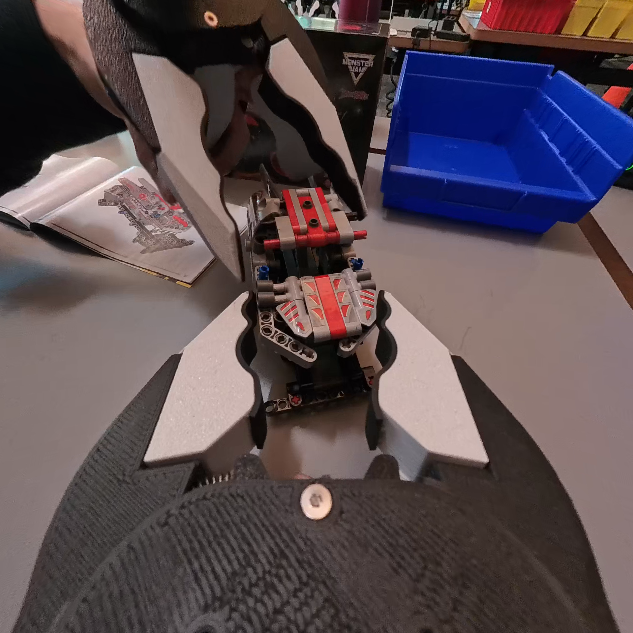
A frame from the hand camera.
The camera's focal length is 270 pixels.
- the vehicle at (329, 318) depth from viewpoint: 5.1 in
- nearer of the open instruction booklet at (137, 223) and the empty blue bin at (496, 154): The open instruction booklet
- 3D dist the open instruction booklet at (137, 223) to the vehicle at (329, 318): 10.4 in
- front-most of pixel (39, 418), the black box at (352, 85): Pixel (39, 418)
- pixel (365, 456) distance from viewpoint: 6.2 in
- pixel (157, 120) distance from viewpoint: 4.6 in
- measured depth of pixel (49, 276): 9.2 in
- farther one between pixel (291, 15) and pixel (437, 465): Pixel (291, 15)
